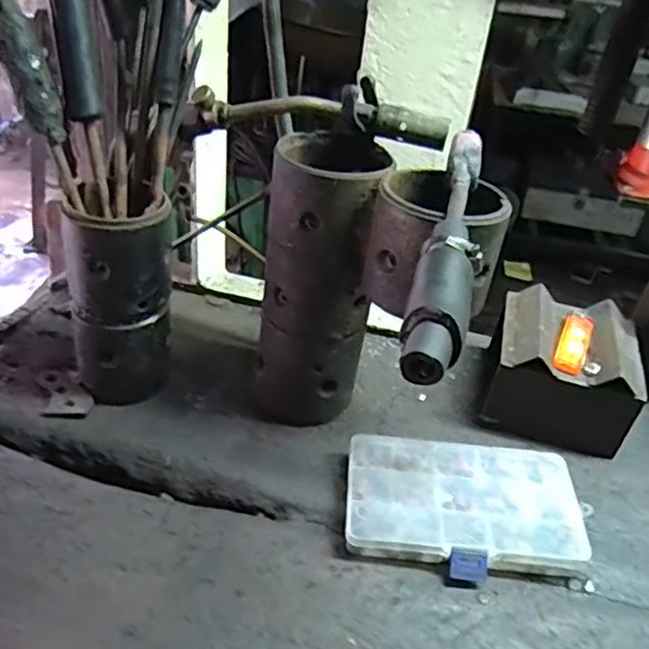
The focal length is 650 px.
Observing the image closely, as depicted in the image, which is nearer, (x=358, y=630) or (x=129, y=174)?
(x=358, y=630)

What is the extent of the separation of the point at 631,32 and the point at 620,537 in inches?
23.03

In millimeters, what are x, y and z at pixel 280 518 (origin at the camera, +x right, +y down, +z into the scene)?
(-34, 149, 498)

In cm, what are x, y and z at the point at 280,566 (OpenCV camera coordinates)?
(-3.1, 17.0, 45.5)

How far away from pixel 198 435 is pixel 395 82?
437 millimetres

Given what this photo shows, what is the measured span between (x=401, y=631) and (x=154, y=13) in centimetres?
45.8

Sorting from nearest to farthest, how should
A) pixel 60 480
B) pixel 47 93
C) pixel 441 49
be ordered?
pixel 47 93
pixel 60 480
pixel 441 49

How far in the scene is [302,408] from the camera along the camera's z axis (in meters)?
0.56

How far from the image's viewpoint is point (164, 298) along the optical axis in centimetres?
52.8

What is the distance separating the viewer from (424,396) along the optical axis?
606mm

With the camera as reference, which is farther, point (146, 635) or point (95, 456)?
point (95, 456)

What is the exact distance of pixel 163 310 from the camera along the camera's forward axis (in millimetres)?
537

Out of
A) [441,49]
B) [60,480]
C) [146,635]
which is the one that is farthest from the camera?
[441,49]

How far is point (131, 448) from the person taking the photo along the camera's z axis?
0.54m

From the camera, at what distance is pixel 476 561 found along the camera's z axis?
453mm

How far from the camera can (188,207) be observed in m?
0.60

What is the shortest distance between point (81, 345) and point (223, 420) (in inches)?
5.30

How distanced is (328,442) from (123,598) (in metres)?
0.20

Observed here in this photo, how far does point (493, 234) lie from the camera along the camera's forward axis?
41.1 centimetres

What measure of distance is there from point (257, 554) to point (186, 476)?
93 millimetres

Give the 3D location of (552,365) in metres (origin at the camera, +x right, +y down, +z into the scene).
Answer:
(0.193, 0.034, 0.547)

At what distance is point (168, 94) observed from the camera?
477 mm

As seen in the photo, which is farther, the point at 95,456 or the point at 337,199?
the point at 95,456
